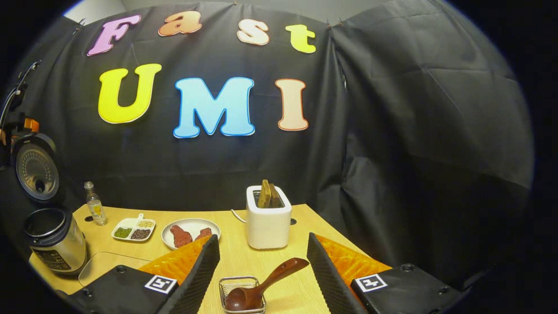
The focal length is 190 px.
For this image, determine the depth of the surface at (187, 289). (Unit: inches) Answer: 2.2
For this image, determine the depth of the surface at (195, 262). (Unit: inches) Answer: 3.3
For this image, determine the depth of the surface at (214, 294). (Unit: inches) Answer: 10.2
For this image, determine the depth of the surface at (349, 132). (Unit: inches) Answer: 38.0
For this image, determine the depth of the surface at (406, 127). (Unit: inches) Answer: 25.8
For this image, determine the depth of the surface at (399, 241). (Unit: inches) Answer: 23.9
